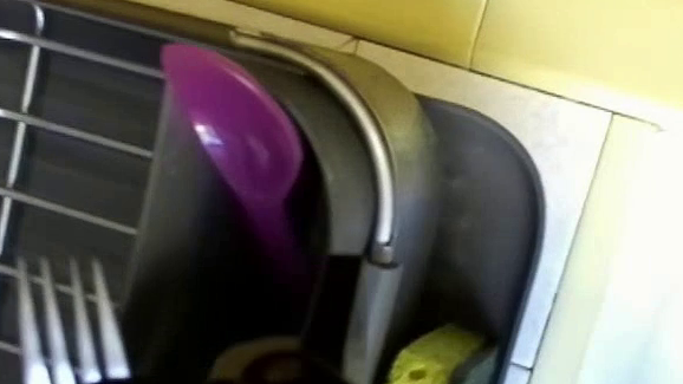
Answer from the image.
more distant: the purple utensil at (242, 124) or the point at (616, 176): The point at (616, 176).
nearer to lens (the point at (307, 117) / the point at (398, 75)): The point at (307, 117).
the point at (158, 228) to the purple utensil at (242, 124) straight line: 0.04 m.
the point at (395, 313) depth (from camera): 0.25 m.
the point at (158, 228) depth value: 0.22 m.
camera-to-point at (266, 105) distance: 0.20 m.
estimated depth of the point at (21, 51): 0.36 m.
